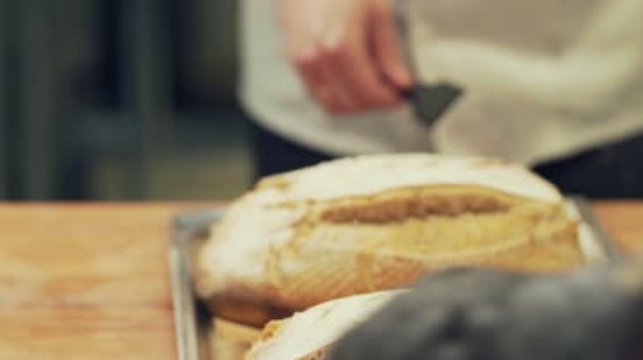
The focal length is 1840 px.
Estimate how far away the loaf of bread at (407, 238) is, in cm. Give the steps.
Edges: (195, 268), (563, 197)
Real size: about 22.2 cm
Size in pixels = sqrt((563 - 195)^2 + (268 - 197)^2) = 375 px
Depth = focal length * real size / size in pixels = 1840 * 22.2 / 375 = 108.9 cm
